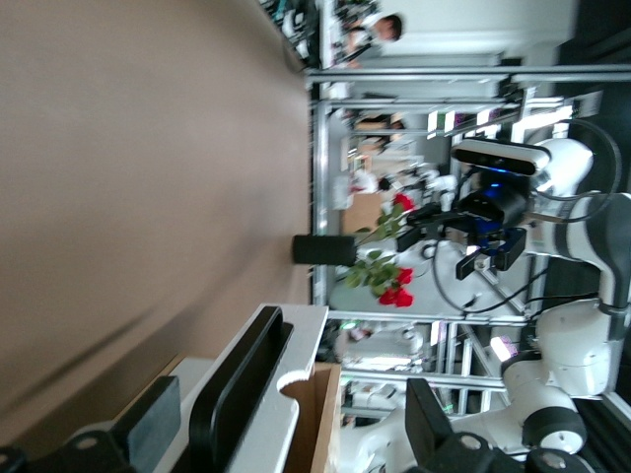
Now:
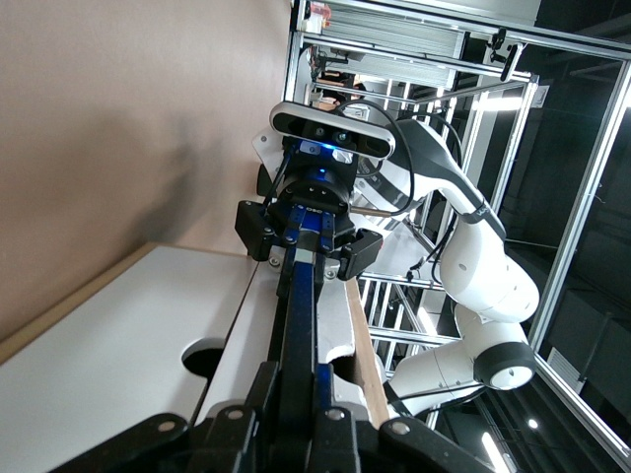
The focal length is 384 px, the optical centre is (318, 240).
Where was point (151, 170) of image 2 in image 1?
[174, 299]
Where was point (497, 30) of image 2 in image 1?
[505, 76]
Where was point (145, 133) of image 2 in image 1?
[165, 275]
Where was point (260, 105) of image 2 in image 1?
[284, 189]
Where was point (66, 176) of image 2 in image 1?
[105, 336]
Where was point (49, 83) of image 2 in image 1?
[88, 284]
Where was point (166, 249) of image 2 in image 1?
[189, 359]
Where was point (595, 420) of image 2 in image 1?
out of view
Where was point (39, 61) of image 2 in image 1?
[81, 276]
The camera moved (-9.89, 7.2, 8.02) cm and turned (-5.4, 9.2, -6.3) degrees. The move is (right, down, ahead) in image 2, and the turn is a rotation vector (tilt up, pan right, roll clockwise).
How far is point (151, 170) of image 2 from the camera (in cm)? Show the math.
In image 1: (174, 299)
Lens distortion: small
With the camera's turn undone = (174, 299) rotated by (5.4, -9.2, 6.3) degrees = (96, 245)
Disparity in y = 245 − 170 = 75 px
Pixels from centre = 245 − 240 = 5 px
Depth = (focal length × move down − pixels from centre × move ahead) / disparity = (384 × 7.2 − 5 × 8.02) / 75 = (2764.8 − 40.1) / 75 = 2724.7 / 75 = 36.3 cm
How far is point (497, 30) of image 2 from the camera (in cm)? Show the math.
In image 1: (505, 76)
Lens distortion: small
With the camera's turn undone = (505, 76) rotated by (5.4, -9.2, 6.3) degrees = (458, 62)
Disparity in x = 458 − 497 = -39 px
Pixels from centre = 458 − 318 = 140 px
Depth = (focal length × move right − pixels from centre × move ahead) / disparity = (384 × (-9.89) − 140 × 8.02) / (-39) = (-3797.76 − 1122.8) / (-39) = -4920.56 / (-39) = 126.2 cm
